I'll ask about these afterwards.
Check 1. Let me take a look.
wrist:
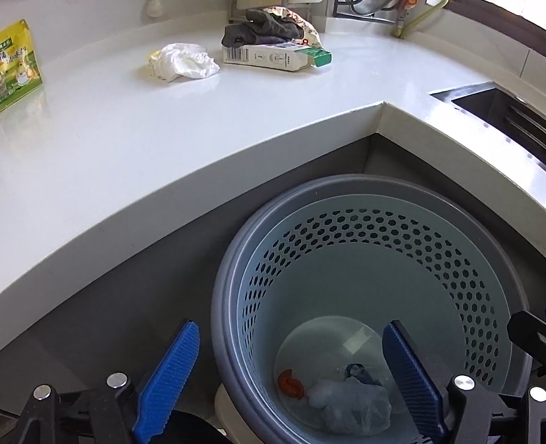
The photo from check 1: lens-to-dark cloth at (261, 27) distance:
28.1 centimetres.
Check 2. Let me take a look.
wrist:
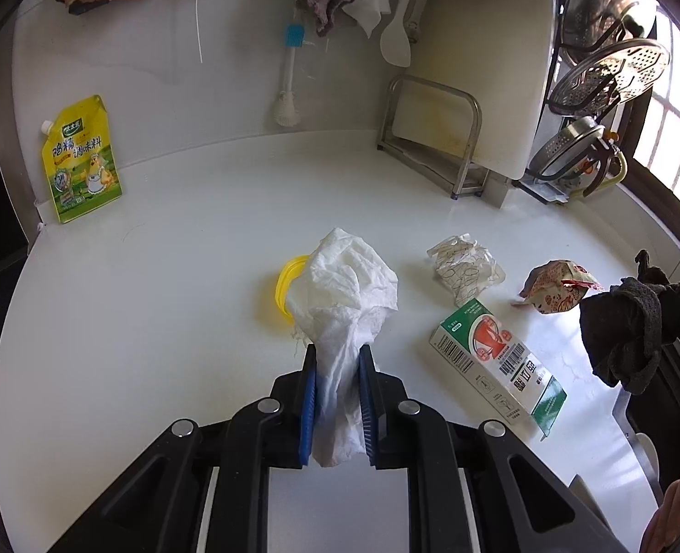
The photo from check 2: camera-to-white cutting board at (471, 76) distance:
30.9 centimetres.
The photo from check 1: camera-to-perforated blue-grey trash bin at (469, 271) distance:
24.2 centimetres.
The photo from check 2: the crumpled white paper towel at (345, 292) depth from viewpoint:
12.2 centimetres.
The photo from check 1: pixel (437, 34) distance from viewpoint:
57.8 centimetres.
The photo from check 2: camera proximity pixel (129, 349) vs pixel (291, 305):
Pixel (291, 305).
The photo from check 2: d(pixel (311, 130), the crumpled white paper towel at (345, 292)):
43.5 centimetres.
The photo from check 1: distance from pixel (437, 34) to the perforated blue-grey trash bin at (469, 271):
72.0 centimetres.
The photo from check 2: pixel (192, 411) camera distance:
15.0 centimetres.
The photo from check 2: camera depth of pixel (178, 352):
17.9 centimetres.
